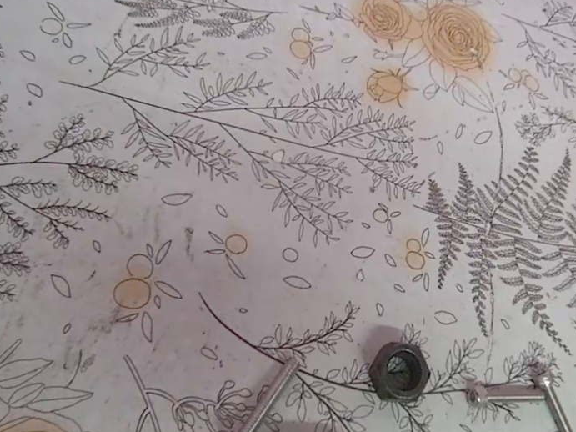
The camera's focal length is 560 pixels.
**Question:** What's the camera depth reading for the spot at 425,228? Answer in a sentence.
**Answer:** In this image, the depth of the spot at 425,228 is roughly 25 cm.

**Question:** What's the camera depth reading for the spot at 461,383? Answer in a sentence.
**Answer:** In this image, the depth of the spot at 461,383 is roughly 23 cm.

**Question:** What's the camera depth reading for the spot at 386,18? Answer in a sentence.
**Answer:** In this image, the depth of the spot at 386,18 is roughly 29 cm.

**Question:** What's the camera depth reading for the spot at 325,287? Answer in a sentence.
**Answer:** In this image, the depth of the spot at 325,287 is roughly 24 cm.

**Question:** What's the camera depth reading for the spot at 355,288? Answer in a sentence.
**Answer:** In this image, the depth of the spot at 355,288 is roughly 24 cm.

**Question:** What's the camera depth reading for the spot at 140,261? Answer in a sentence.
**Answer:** In this image, the depth of the spot at 140,261 is roughly 23 cm.

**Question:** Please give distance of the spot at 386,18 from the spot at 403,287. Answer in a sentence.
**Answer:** In the real scene, the spot at 386,18 and the spot at 403,287 are separated by 13 cm, point to point.

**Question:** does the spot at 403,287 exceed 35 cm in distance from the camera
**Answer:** no

